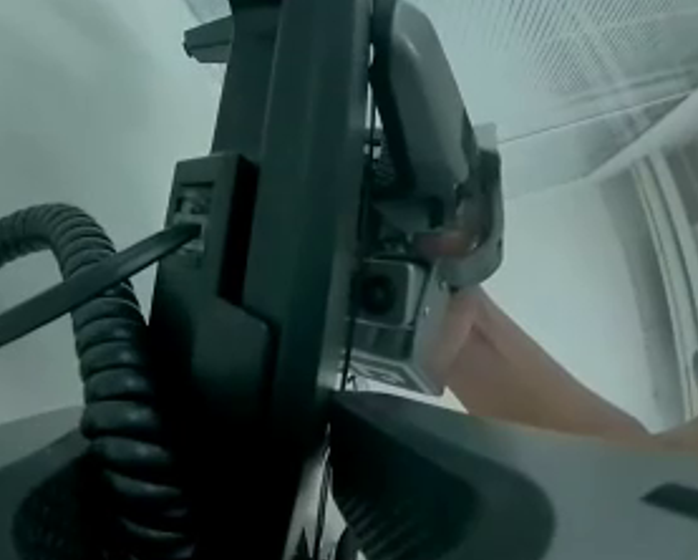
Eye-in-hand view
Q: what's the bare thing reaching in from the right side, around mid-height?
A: a person's arm
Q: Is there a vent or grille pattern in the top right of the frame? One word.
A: Yes
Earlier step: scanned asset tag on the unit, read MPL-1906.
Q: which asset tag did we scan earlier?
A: MPL-1906
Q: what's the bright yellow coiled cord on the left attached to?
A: The coiled cord is black, not yellow.
Q: Work out how far the telephone at (283, 150) is from the camera's viewpoint. (in centimetres) Format: JSON
A: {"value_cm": 6.9}
